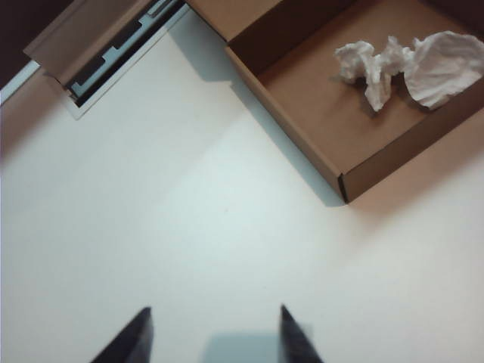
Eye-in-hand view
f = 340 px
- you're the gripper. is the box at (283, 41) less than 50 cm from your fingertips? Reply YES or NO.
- YES
